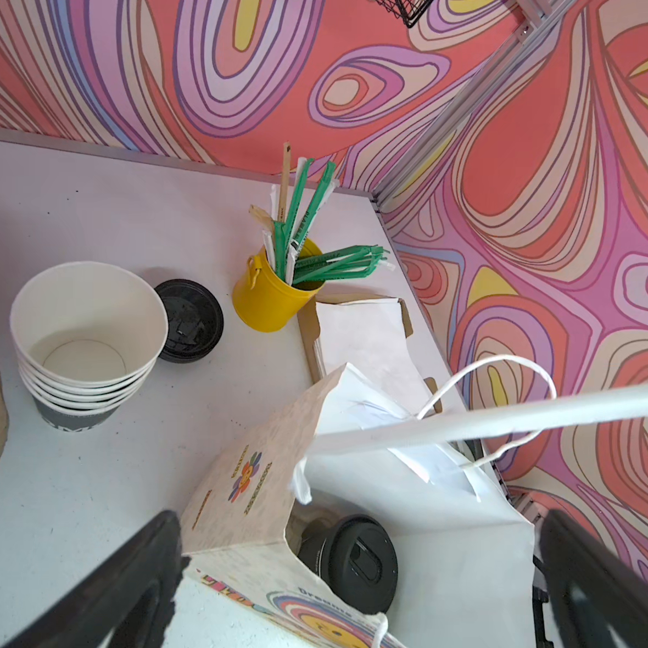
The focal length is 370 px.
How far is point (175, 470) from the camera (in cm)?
40.1
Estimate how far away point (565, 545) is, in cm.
8.3
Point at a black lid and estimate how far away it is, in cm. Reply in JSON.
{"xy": [194, 309], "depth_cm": 46.3}
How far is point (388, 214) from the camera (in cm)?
95.8
